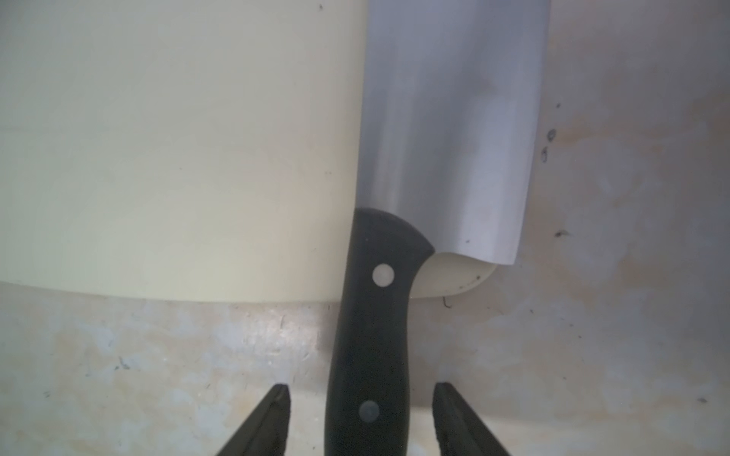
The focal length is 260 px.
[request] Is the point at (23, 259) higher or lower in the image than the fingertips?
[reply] higher
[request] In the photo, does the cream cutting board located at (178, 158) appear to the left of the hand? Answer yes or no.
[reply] yes
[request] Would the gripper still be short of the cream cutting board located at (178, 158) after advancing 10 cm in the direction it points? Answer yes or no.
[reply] no
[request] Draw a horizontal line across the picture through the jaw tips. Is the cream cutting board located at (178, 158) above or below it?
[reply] above
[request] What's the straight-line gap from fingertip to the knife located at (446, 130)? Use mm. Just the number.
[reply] 91
